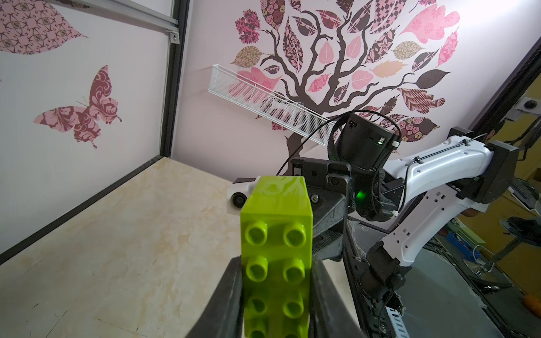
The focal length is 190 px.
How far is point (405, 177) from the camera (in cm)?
30.7
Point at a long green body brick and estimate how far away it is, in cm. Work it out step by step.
Position in the image: (277, 216)
Edges: (241, 257), (311, 257)
Span in pixels = 311 - 241 = 70 px
Real span: about 3.0 cm
Depth = focal length * real span / span in pixels = 190 * 3.0 / 70 = 8.1 cm
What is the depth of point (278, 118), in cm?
71.5
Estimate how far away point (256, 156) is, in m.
0.776
